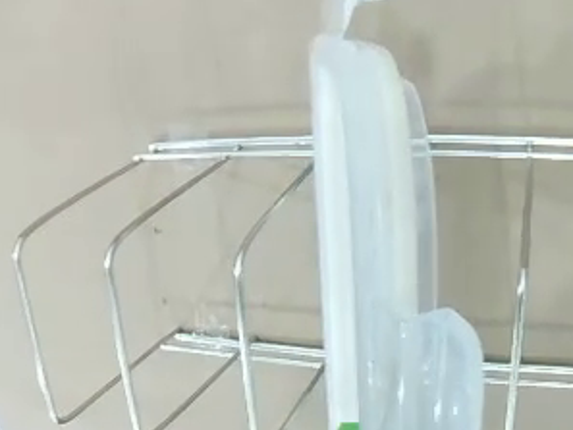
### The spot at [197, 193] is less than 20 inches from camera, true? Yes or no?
yes

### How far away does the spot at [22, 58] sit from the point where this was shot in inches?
~11.5 inches

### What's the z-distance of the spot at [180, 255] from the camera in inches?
~11.7 inches

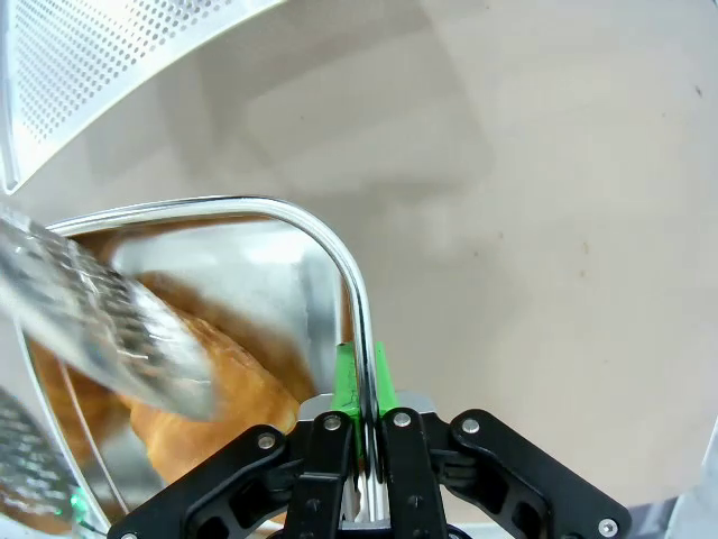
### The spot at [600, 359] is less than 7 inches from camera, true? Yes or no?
no

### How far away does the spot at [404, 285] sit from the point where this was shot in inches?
~13.5 inches

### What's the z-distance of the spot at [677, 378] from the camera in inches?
~12.9 inches

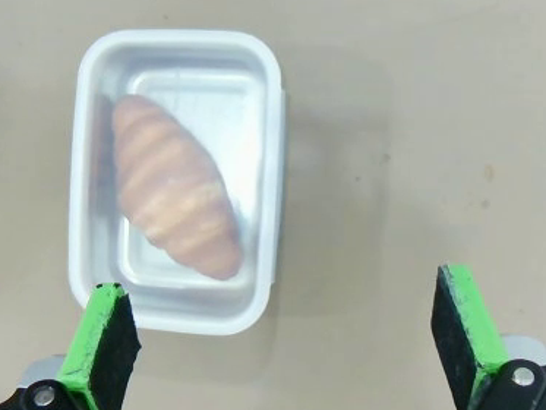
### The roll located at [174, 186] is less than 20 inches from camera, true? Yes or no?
yes

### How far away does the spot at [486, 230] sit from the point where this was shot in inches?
~15.0 inches

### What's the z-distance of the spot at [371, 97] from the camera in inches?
~14.9 inches

